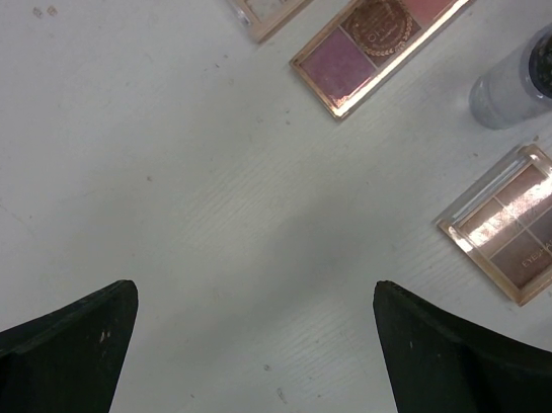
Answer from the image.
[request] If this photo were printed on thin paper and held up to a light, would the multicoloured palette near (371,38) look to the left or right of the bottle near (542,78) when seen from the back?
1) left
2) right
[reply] 2)
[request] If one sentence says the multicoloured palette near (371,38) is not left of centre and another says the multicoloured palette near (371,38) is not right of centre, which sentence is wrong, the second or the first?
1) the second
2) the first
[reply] 1)
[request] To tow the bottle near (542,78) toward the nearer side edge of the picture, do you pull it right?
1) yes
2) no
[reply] 1)
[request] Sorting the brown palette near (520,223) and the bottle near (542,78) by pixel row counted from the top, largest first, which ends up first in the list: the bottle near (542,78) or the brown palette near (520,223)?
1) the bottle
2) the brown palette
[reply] 2)
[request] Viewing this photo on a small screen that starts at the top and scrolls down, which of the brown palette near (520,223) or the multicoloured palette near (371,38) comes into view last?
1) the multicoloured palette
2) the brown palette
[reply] 2)
